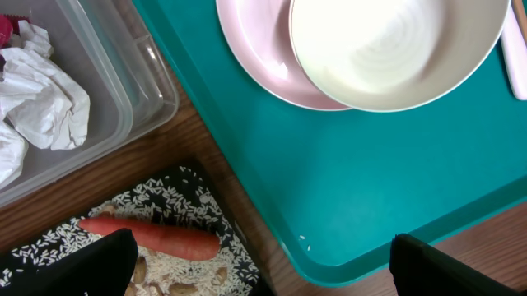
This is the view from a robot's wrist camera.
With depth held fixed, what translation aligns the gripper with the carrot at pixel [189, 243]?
Pointing the fingers straight at the carrot at pixel [189, 243] calls for a shift of 0.068 meters to the left and 0.115 meters down.

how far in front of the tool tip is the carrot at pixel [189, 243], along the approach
The forward offset of the carrot at pixel [189, 243] from the gripper's fingertips along the tool axis is 0.111 meters.

